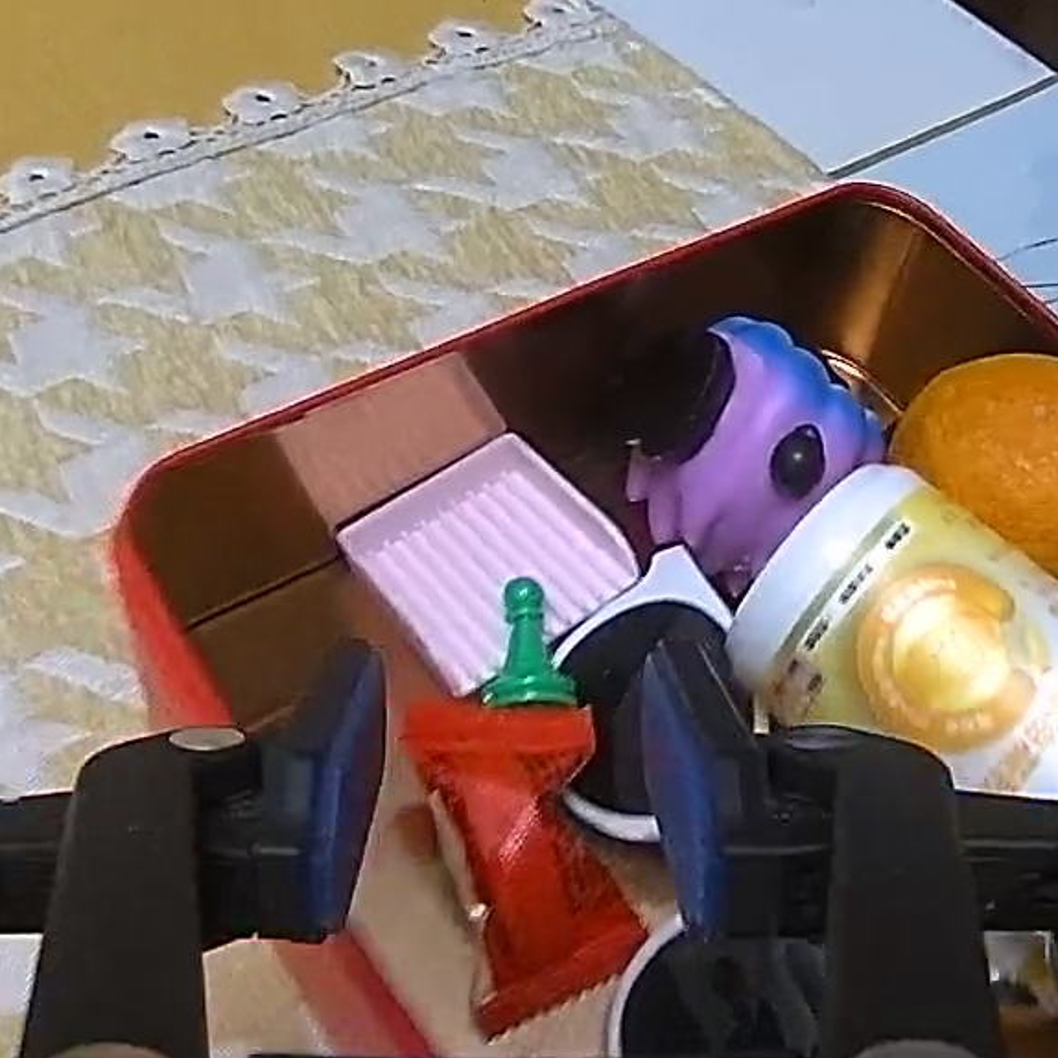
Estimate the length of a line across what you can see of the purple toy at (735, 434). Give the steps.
True size ≈ 4.5 cm
Edges: (646, 518), (817, 358)
Size in pixels = √((817 - 646)² + (518 - 358)²) = 234 px
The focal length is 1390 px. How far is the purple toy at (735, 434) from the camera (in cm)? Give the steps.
Depth = focal length × true size / size in pixels = 1390 × 4.5 / 234 = 26.7 cm
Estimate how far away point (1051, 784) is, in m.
0.18
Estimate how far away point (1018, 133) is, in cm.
43.0
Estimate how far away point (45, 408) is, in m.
0.31
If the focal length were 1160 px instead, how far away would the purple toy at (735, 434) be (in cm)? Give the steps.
Depth = focal length × true size / size in pixels = 1160 × 4.5 / 234 = 22.3 cm
